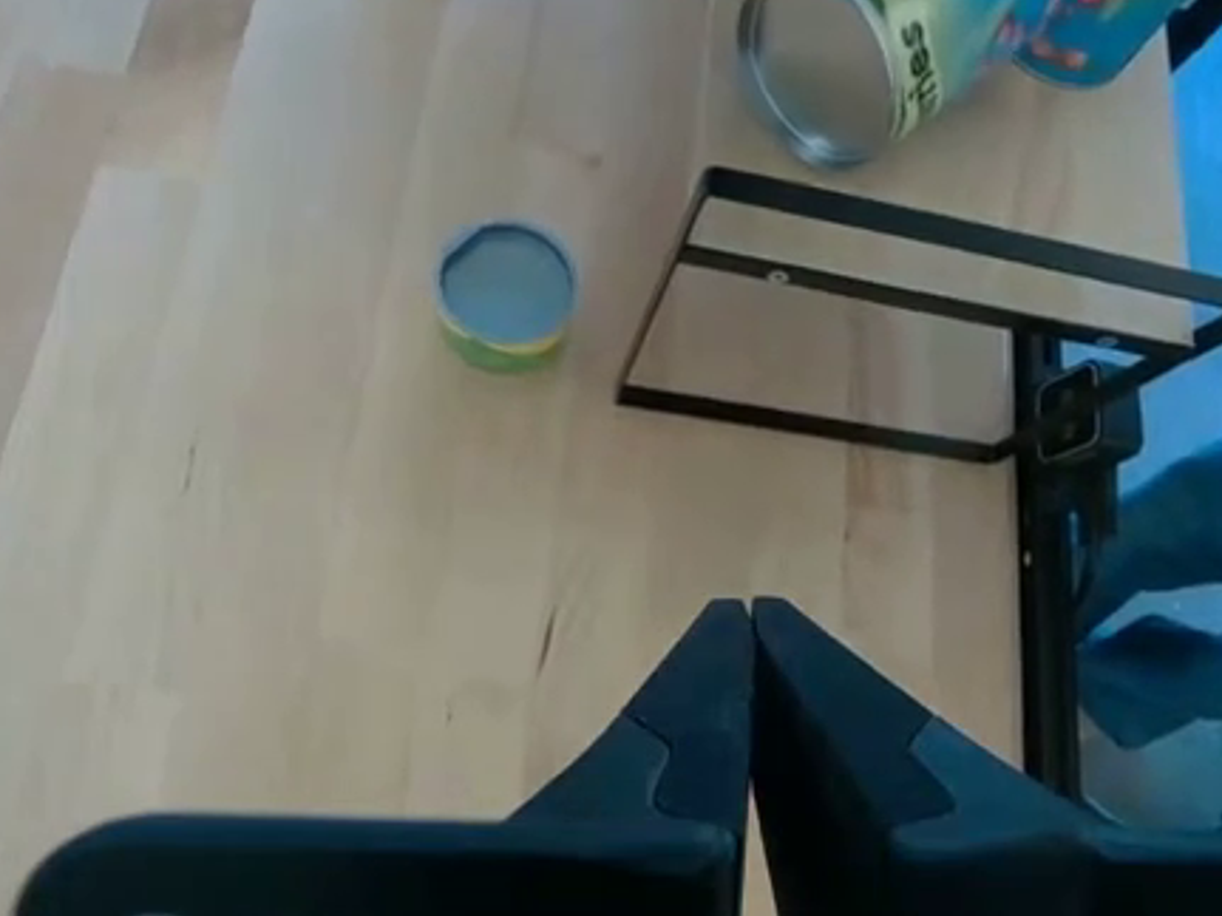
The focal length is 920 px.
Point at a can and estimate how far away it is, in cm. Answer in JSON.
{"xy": [869, 32], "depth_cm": 27.6}
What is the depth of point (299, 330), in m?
0.43
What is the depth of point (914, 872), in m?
0.05
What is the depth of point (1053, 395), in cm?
47.5
